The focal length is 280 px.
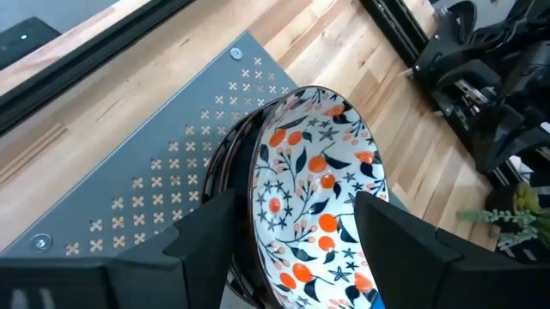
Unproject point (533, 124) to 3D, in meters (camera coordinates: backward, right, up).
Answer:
(-0.336, 0.312, 0.040)

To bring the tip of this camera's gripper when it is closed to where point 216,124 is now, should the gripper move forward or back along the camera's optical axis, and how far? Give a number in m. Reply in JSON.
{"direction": "forward", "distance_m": 0.103}

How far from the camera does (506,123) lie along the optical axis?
0.336m

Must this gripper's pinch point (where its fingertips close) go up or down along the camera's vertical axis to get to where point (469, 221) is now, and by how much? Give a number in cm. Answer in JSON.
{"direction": "down", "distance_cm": 11.8}

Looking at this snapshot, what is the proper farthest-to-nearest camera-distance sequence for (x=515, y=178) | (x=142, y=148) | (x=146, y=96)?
(x=515, y=178) → (x=146, y=96) → (x=142, y=148)

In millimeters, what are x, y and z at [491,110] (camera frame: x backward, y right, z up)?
(-346, 269, 59)

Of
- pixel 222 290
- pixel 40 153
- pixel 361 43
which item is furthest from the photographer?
pixel 361 43

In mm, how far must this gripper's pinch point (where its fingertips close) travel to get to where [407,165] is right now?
454

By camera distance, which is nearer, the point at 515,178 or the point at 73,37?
the point at 73,37

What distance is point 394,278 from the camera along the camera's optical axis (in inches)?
3.11

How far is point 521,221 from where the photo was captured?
1.771 feet

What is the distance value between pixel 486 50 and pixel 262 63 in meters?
0.401

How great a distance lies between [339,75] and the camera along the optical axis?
44.6cm

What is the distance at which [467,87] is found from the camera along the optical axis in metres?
0.369

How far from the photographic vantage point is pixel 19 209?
0.252m

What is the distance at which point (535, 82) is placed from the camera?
323 millimetres

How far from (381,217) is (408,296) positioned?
0.022 meters

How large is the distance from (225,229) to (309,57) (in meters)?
0.383

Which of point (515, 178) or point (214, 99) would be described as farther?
point (515, 178)

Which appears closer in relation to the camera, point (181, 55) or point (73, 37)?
point (73, 37)

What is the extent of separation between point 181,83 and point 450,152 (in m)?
0.534

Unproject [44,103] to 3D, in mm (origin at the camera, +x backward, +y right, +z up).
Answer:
(-271, -229, 53)

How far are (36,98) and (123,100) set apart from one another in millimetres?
74

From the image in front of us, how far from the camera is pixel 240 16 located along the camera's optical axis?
377 millimetres

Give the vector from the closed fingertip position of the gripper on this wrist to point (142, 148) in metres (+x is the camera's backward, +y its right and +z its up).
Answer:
(-0.077, -0.101, 0.024)

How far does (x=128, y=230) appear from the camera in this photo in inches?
6.98

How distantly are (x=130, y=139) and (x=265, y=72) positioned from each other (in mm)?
120
